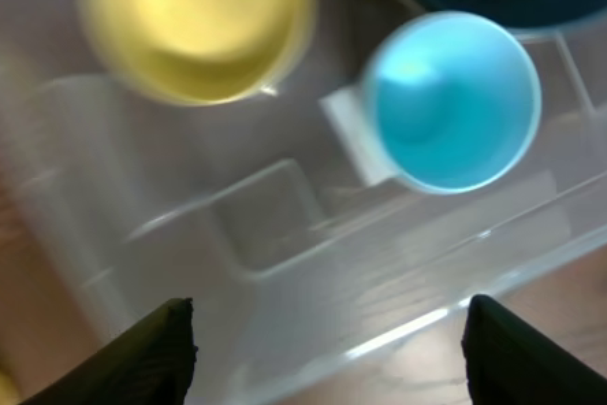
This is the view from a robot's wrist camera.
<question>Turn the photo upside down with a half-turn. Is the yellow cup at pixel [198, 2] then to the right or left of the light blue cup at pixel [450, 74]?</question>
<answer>right</answer>
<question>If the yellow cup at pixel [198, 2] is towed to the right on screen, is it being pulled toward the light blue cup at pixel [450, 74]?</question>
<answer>yes</answer>
